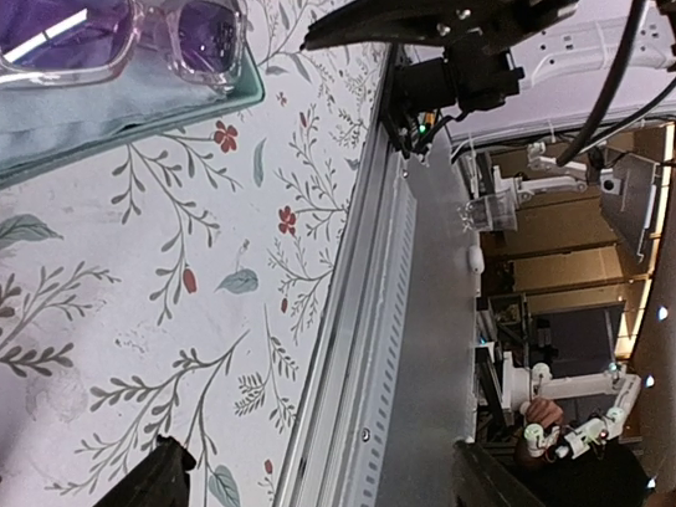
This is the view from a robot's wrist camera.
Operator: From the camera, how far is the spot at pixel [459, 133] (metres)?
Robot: 0.776
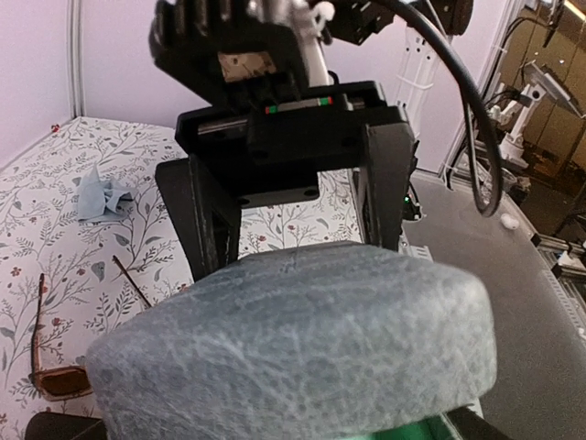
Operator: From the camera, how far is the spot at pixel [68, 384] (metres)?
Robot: 0.203
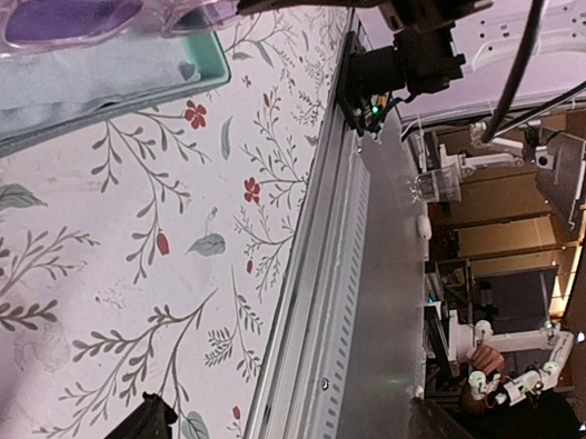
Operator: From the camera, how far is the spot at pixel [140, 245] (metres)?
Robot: 0.157
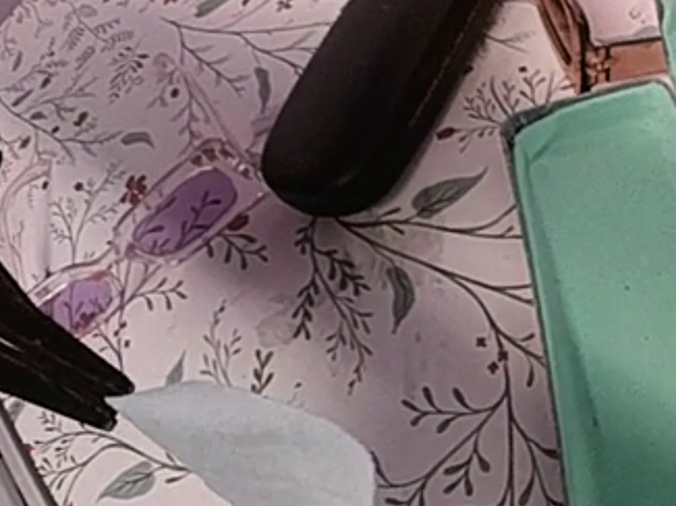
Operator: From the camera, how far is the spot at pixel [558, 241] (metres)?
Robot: 0.240
